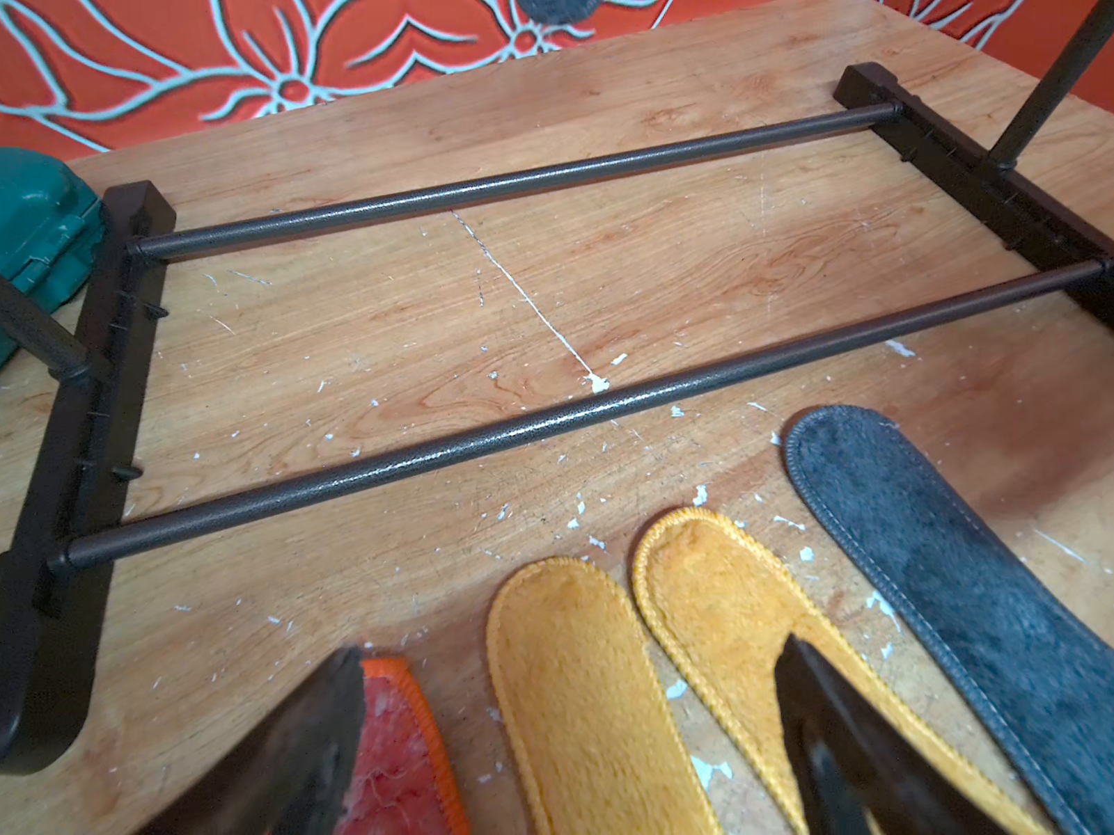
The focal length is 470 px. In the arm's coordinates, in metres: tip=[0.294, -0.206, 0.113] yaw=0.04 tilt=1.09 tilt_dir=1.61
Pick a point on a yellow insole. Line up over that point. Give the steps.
Yellow insole: at (598, 749)
Where the gripper would land: (552, 710)
Gap right in the image ≈ 0.016 m
Gap up in the image ≈ -0.011 m
Image right, in the arm's axes = (cos(yaw), sin(yaw)) = (cos(0.04), sin(0.04)) = (0.999, 0.040)
Image up, in the arm's axes = (-sin(yaw), cos(yaw)) = (-0.040, 0.999)
Move = gap right · image right + gap up · image up = 0.016 · (0.999, 0.040) + (-0.011) · (-0.040, 0.999) = (0.016, -0.010) m
Target = tip + move = (0.294, -0.206) + (0.016, -0.010) = (0.310, -0.216) m
Distance to move = √(0.016² + (-0.010)²) = 0.019 m
Lined up before the move (within 0.02 m)? 0.019 < 0.02, so yes
